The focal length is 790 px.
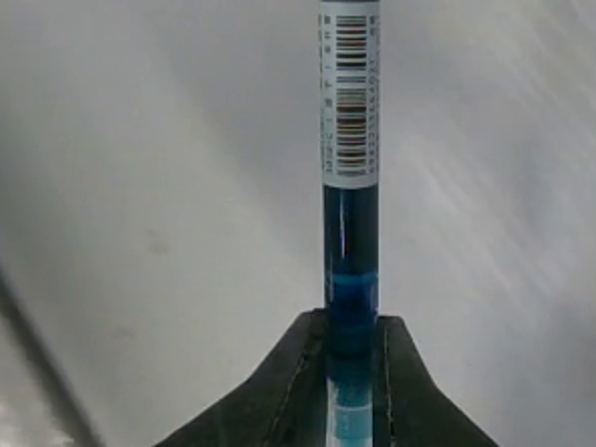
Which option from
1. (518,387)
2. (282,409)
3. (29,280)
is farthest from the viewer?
(29,280)

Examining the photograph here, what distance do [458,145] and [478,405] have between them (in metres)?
0.073

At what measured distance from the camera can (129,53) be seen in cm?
28.9

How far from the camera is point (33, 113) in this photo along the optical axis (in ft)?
1.076

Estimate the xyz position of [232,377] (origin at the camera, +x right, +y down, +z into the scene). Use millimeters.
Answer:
(-22, 53, 276)

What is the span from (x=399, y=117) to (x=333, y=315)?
0.327 feet

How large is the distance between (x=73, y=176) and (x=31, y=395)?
9.6cm

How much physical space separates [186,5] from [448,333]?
0.140 m

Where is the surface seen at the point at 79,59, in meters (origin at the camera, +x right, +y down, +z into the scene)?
(-0.081, -0.062, 0.307)

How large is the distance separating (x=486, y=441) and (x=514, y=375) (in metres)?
0.134

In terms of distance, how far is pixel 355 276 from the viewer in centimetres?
13.6

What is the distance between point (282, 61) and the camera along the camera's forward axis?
248mm

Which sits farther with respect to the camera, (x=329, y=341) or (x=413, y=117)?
(x=413, y=117)

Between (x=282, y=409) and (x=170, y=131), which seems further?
(x=170, y=131)

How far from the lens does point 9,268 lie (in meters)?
0.350

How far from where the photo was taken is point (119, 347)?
31.2 cm

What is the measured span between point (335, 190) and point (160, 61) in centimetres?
16.5

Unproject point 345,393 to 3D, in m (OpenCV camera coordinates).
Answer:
(0.009, 0.030, 0.141)

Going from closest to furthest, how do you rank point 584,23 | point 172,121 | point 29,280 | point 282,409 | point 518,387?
point 282,409 → point 584,23 → point 518,387 → point 172,121 → point 29,280

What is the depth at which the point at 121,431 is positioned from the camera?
1.041ft

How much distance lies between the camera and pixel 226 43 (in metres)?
0.261

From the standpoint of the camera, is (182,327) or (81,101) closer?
(182,327)

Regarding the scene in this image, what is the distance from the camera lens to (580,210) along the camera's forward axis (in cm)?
19.5
